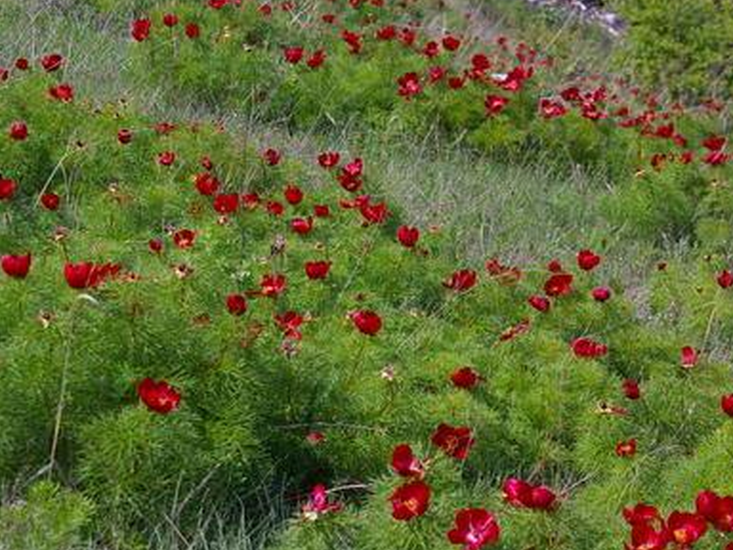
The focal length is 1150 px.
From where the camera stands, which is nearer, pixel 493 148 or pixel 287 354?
pixel 287 354

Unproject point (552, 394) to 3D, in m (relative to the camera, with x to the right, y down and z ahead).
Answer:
(0.58, 0.37, 3.66)

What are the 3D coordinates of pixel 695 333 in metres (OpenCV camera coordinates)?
(1.36, 0.24, 4.89)

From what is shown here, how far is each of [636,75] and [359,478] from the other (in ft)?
31.5

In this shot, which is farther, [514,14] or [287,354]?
[514,14]

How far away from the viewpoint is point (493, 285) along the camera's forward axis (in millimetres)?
4350

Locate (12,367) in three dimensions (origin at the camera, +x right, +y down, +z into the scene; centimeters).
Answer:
(-83, 22, 267)

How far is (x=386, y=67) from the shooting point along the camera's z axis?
23.0 ft

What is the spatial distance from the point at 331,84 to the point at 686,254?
87.0 inches

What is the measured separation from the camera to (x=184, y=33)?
6.47 m

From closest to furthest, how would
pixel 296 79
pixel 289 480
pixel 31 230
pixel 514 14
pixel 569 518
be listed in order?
1. pixel 569 518
2. pixel 289 480
3. pixel 31 230
4. pixel 296 79
5. pixel 514 14

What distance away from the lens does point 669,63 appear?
39.6 ft

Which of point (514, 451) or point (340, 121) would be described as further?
point (340, 121)

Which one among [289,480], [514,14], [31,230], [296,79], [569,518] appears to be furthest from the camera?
[514,14]

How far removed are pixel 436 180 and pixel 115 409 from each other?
3478 mm

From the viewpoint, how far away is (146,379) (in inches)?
108

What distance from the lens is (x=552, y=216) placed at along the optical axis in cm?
616

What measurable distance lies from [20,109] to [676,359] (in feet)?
9.15

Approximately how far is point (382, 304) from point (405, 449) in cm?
145

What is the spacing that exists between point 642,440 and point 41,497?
6.16ft

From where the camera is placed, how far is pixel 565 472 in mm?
3488

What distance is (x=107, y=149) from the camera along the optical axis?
466 cm

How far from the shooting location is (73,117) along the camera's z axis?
4.76 meters
